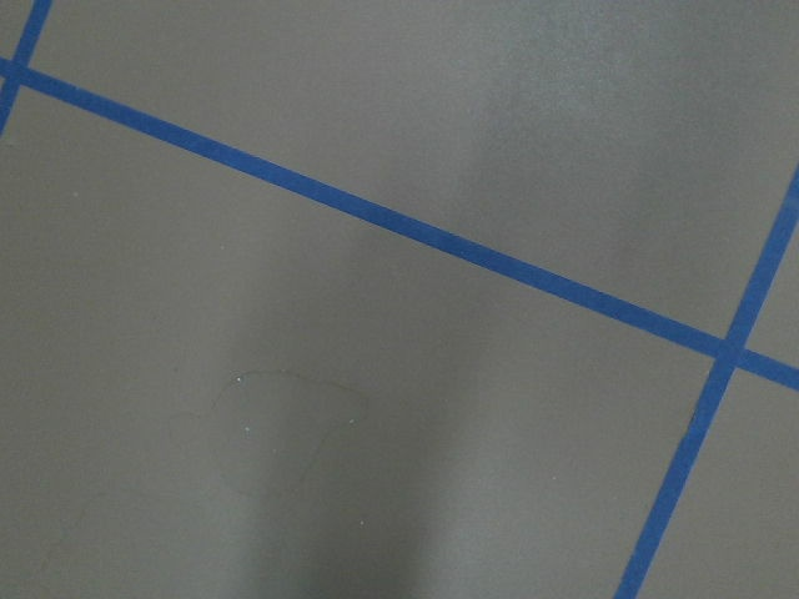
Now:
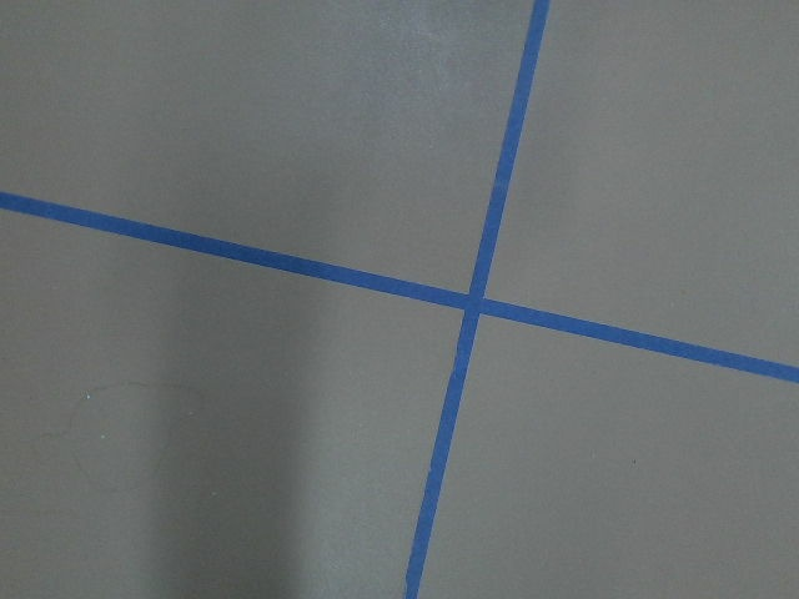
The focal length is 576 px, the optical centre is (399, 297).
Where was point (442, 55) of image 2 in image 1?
[744, 27]
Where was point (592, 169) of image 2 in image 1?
out of view
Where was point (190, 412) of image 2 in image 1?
[350, 420]
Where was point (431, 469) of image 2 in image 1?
[634, 553]
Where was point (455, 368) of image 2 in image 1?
[689, 431]
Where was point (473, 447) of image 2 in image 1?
[695, 537]
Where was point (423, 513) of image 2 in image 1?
out of view
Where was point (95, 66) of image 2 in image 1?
out of view
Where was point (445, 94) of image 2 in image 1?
[739, 77]
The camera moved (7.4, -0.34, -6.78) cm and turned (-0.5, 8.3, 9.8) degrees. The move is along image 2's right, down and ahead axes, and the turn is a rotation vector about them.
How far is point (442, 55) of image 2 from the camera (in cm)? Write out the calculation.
Same point in image 1: (744, 27)
Lens distortion: small
Corrected for the turn = (744, 27) rotated by (0.5, -8.3, -9.8) degrees = (594, -6)
Parallax in x = 594 - 442 = 152 px
Pixels from centre = 594 - 399 = 195 px
Depth = (focal length * move right - pixels from centre * move ahead) / parallax = (576 * 7.4 - 195 * (-6.78)) / 152 = (4262.4 - (-1322.1)) / 152 = 5584.5 / 152 = 36.7 cm
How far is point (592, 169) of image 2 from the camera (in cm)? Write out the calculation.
Same point in image 1: out of view, so can't triangulate
Estimated depth: about 37.3 cm
